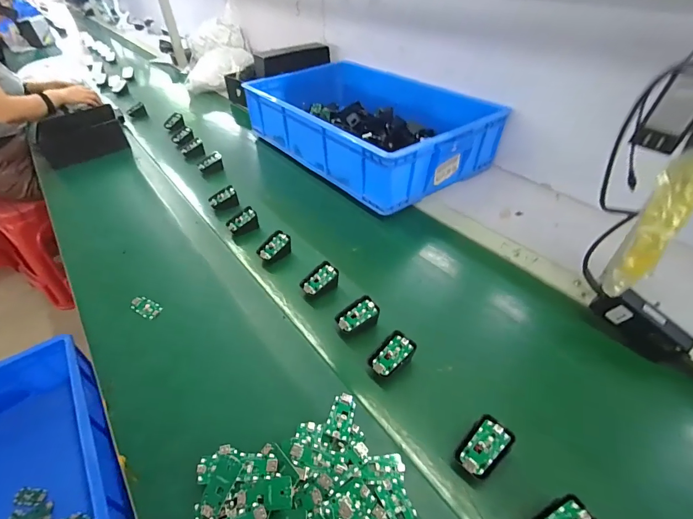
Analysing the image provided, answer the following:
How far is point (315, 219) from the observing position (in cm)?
105.0

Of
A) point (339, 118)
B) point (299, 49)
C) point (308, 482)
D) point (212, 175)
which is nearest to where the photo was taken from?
point (308, 482)

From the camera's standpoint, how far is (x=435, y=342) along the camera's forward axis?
82.5cm

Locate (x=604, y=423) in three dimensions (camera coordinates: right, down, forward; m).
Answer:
(0.397, 0.256, 0.575)

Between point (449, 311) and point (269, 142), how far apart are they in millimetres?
734

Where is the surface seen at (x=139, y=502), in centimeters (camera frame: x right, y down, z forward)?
(-25.2, 29.6, 40.5)

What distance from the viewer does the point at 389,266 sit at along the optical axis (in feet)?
2.959

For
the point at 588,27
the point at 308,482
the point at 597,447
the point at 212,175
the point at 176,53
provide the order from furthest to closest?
the point at 176,53 > the point at 212,175 > the point at 588,27 > the point at 597,447 > the point at 308,482

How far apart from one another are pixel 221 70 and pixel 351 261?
1.051 m

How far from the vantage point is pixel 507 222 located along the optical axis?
2.663ft

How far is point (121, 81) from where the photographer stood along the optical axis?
62.30 inches

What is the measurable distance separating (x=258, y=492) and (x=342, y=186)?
65.7 cm

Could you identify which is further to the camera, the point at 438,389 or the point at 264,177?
the point at 264,177

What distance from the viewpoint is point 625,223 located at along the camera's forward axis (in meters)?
0.516

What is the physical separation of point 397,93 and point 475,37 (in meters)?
0.234

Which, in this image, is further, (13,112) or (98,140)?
(13,112)

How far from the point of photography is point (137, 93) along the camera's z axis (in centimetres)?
156.7

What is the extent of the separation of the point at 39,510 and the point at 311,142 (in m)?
0.988

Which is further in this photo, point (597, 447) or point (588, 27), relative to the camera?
point (588, 27)

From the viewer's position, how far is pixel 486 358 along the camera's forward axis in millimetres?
740

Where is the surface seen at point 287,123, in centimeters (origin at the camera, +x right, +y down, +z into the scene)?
(-16.2, -36.5, 99.0)

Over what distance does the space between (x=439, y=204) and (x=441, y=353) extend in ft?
1.181

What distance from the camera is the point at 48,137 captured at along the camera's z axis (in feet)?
3.420
